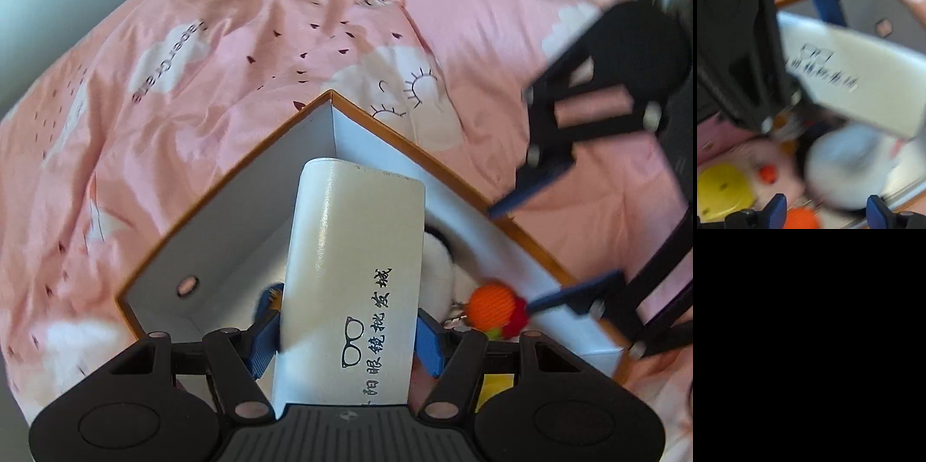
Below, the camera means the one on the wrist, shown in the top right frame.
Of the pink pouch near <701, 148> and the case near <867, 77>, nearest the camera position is the case.
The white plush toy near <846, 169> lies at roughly 231 millimetres from the camera.
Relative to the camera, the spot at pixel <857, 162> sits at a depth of 231 millimetres.
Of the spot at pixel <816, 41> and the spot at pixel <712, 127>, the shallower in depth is the spot at pixel <816, 41>.
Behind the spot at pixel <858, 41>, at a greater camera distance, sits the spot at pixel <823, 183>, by 73 millimetres.
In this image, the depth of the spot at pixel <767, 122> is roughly 118 millimetres.
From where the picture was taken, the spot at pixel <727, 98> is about 100 millimetres away.
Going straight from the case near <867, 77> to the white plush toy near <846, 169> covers 102 millimetres.
